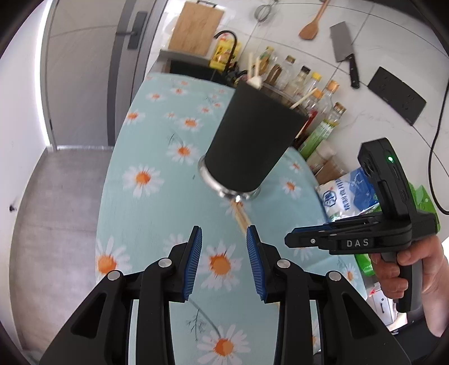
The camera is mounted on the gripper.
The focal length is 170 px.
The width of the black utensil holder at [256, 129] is 3.8 inches.
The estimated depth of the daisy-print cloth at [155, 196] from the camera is 8.8 inches.
